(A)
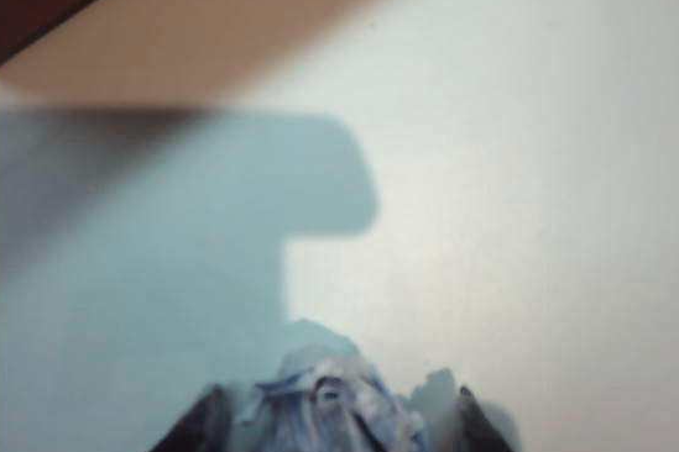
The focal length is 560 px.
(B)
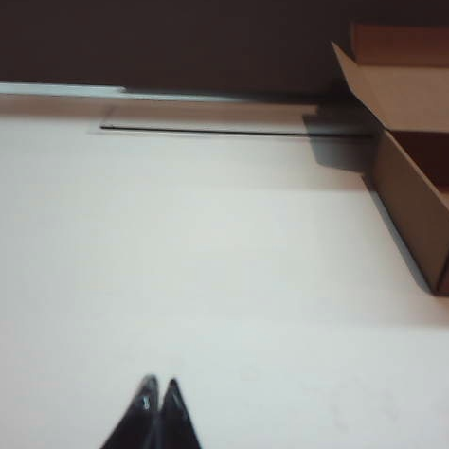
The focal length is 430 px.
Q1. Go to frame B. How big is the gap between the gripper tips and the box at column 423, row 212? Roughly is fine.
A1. From the fingertips, the distance to the box at column 423, row 212 comes to 32 cm.

